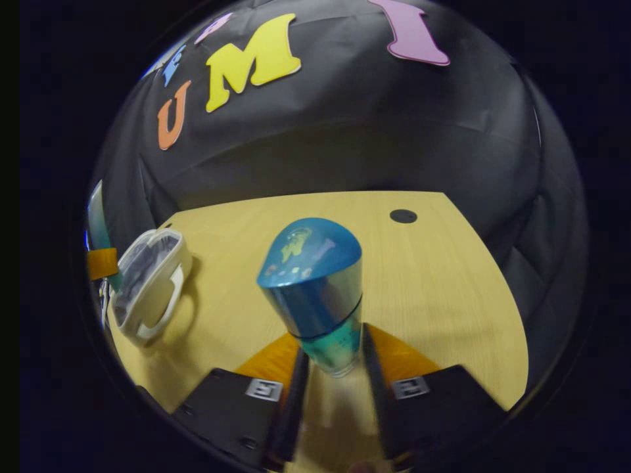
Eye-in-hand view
### What is the distance between the camera and pixel (433, 200) in centimetres? A rough figure will do.
47

### Can you tell how far pixel (420, 343) is from the camera in centimetres? A rough figure will do.
18

### Estimate the camera's range to pixel (447, 127). In centimetres, please. A rough figure will do.
41

### distance from camera to pixel (296, 213) in centimetres? A rough figure will do.
51

### Check: pixel (224, 152) nearer than 30 centimetres to camera?
No.

### how far is it pixel (433, 200) to pixel (331, 186)
In centimetres, please. A rough figure will do.
28

